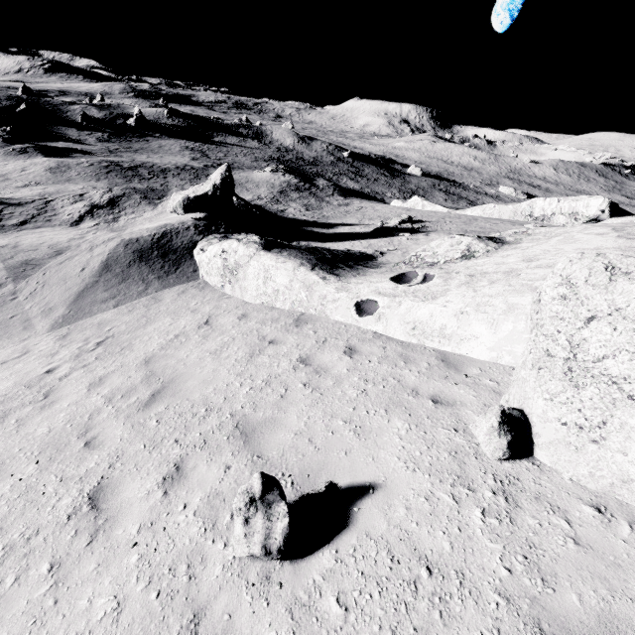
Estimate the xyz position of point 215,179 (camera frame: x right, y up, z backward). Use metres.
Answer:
(-5.90, 8.03, -18.42)

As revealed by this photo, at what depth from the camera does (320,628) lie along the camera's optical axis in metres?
2.75

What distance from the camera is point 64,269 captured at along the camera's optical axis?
1370 centimetres

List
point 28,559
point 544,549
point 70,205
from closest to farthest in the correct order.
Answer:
point 544,549 < point 28,559 < point 70,205

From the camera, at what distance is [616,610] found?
2.55 meters

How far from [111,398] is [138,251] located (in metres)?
10.2

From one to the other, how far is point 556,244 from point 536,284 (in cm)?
306

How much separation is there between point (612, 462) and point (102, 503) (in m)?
6.21

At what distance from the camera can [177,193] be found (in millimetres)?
19484

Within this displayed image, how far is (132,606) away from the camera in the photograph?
3.18m

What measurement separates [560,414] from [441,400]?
1.77 m

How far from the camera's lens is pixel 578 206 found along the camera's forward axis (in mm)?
24125

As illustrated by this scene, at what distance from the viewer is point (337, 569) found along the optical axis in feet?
10.4

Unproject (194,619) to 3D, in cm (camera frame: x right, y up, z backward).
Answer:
(-115, -283, -298)

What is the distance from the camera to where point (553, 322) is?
3.79 m

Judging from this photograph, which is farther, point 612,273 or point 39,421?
point 39,421

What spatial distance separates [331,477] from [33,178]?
161 feet

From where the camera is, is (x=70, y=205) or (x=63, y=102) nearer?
(x=70, y=205)

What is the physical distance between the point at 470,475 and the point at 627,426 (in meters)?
1.64

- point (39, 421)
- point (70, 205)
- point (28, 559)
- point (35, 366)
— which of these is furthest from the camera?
point (70, 205)

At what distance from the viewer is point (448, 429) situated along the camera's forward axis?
4.61 m

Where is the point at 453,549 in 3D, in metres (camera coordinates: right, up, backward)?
(1.35, -2.30, -3.15)

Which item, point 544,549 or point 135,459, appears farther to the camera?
point 135,459
